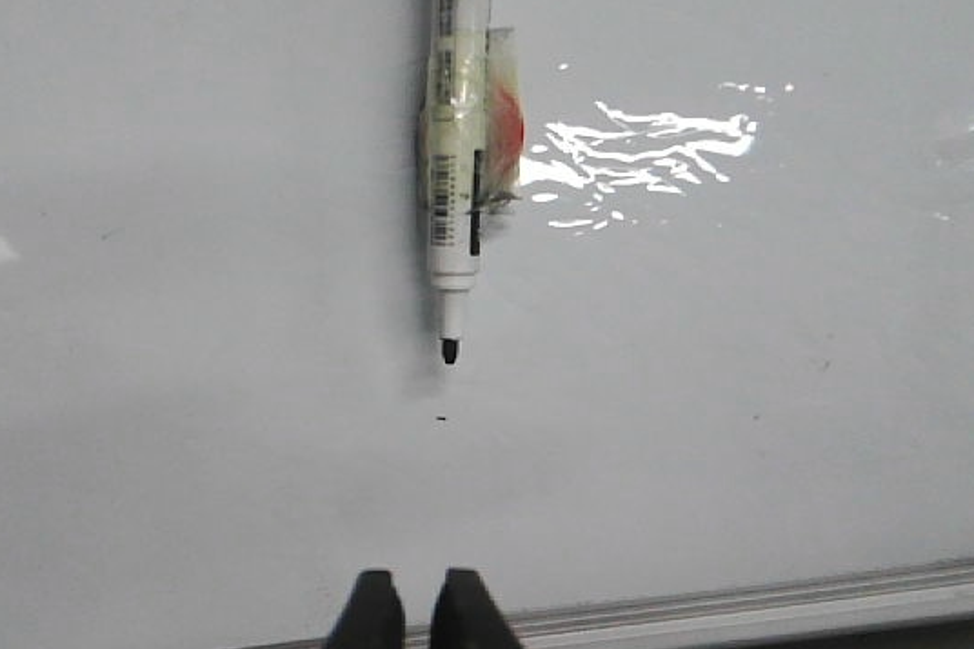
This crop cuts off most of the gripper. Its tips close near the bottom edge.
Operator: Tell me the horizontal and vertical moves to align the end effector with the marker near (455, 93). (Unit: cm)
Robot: To line the gripper up with the marker, it should move 1.2 cm to the right and 6.0 cm up.
